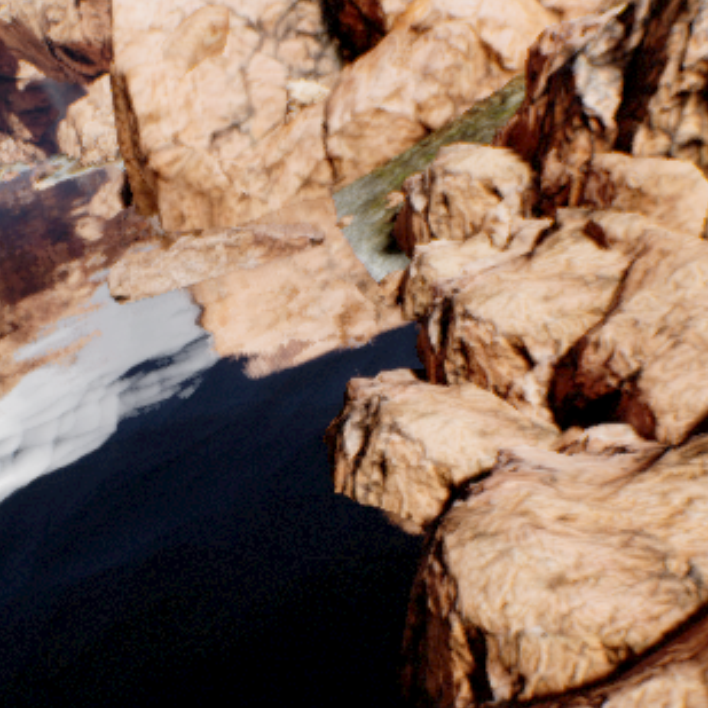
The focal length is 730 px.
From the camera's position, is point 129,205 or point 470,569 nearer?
point 470,569

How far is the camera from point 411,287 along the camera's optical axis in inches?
1225

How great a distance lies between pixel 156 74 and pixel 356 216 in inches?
936

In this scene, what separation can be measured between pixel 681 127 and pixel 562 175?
4214mm

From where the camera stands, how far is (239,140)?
60526 millimetres

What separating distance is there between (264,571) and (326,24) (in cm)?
5464

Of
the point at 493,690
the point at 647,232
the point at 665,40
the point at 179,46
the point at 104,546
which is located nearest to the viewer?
the point at 493,690

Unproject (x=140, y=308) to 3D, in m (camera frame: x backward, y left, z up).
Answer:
(-41.44, 12.49, 2.60)

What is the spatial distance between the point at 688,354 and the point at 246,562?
11379 mm

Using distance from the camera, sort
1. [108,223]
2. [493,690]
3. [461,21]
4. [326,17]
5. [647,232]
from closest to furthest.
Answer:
[493,690], [647,232], [461,21], [326,17], [108,223]

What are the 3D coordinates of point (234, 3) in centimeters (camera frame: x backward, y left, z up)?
(-6124, 1011, 2778)

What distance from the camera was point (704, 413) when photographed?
16.5 meters

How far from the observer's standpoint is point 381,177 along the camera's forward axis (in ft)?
164

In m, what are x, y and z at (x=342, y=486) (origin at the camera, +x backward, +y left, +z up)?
(-21.16, 0.45, -3.89)

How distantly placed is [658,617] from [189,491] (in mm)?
15271

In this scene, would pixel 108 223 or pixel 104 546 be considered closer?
pixel 104 546

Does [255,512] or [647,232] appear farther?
[647,232]

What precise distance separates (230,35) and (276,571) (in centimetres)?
5348

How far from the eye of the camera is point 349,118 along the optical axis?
53.6 meters

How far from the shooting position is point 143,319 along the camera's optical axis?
3949cm

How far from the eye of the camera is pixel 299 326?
110 ft

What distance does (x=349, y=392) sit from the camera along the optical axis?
24.3m

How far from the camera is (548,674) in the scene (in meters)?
10.4
